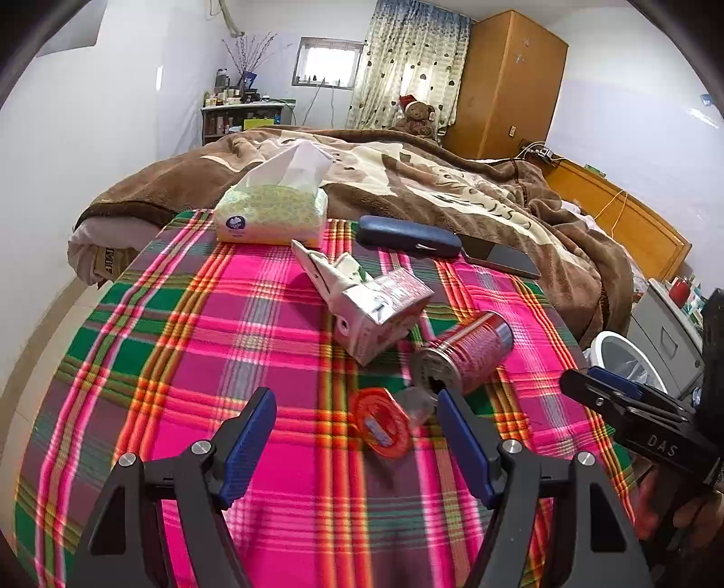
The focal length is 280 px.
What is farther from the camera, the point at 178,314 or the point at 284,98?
the point at 284,98

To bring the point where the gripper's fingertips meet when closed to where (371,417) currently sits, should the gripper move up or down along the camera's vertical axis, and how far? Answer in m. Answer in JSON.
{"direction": "down", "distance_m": 0.025}

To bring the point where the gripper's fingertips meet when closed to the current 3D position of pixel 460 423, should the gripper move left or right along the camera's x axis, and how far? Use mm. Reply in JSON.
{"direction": "right", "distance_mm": 36}

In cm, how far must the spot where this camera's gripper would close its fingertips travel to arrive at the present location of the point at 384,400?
2.9

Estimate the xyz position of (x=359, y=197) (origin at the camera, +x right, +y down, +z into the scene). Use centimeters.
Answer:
(0.0, -24.2, 52.6)

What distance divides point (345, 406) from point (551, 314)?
12.67 inches

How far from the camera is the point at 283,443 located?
0.525 feet

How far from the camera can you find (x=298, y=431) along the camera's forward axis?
169 millimetres

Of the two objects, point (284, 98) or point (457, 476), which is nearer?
point (457, 476)

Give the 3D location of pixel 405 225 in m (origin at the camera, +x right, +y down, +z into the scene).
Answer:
(0.063, -0.128, 0.367)

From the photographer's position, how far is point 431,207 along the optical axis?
0.570 metres

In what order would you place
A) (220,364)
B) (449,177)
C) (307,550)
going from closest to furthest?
(307,550) < (220,364) < (449,177)

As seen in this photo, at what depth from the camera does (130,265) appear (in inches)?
9.99

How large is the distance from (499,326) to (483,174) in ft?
4.940

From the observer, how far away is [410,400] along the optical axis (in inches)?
7.05

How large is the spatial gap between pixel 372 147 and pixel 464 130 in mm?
1213

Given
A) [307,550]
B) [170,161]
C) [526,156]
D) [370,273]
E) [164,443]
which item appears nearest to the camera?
[307,550]

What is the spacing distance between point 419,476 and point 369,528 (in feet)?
0.157

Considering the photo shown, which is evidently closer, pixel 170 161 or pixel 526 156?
pixel 170 161

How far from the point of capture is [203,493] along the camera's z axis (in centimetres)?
5.3

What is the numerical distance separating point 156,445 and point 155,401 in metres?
0.034

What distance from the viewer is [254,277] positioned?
0.897 ft

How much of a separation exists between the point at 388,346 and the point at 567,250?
95.1 centimetres

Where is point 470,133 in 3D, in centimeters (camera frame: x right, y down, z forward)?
(87.5, -145.0, 171.8)

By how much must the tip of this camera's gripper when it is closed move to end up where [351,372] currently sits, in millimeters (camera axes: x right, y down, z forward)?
(-6, 8, 80)

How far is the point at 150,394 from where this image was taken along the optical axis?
0.157 m

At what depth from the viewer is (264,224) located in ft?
0.971
